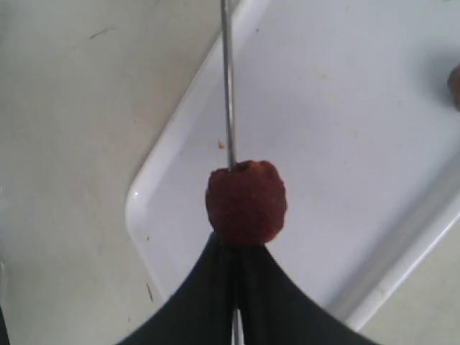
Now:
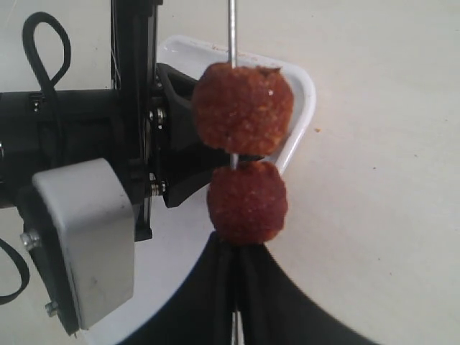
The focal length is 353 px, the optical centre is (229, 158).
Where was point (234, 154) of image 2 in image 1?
moved
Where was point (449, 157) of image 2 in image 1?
out of view
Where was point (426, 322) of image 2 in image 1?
out of view
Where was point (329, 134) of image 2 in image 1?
out of view
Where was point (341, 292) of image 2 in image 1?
out of view
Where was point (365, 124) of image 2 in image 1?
out of view
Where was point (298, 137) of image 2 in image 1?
out of view
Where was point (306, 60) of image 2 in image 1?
out of view
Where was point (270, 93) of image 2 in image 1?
moved
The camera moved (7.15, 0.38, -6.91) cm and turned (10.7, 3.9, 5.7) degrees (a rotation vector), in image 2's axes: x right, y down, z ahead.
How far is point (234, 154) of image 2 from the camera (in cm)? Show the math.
Same point in image 1: it moved, so can't triangulate
Depth ≈ 10.0 cm
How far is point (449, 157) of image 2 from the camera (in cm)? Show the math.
Same point in image 1: out of view, so can't triangulate
Depth ≈ 17.1 cm
